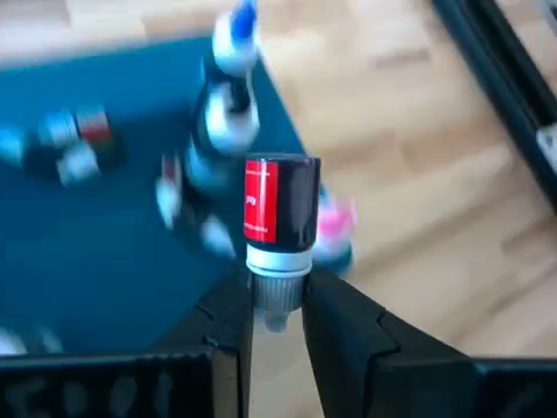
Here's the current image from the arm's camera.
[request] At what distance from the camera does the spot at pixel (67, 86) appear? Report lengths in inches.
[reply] 9.2 in
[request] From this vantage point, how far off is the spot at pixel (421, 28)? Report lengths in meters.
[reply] 0.445 m
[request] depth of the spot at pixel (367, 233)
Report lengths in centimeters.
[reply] 33.2 cm
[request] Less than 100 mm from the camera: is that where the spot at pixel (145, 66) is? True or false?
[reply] false
